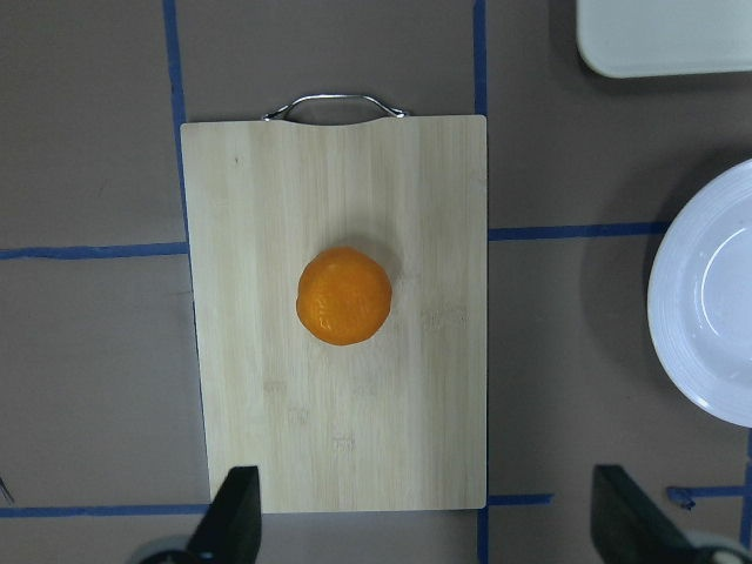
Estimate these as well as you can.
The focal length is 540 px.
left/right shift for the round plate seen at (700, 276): Right by 10 inches
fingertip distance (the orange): 9 inches
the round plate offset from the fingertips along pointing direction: 11 inches
